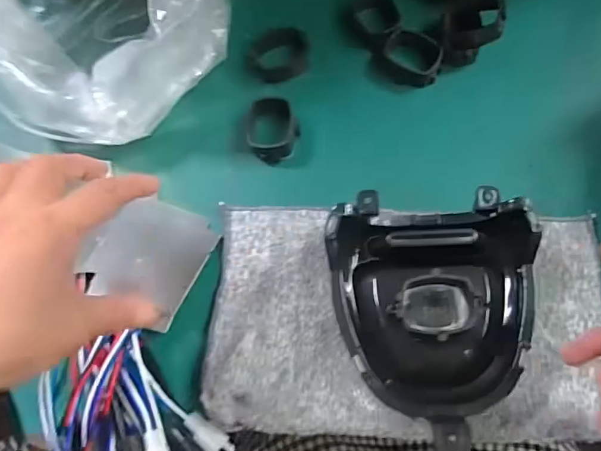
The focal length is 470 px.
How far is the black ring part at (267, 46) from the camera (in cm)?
39.3
